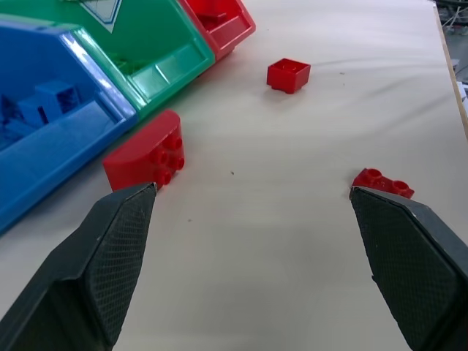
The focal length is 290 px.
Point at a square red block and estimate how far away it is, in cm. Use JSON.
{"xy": [288, 74], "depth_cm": 27.2}
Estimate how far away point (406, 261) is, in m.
0.071
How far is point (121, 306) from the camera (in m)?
0.071
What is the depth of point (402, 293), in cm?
7.2
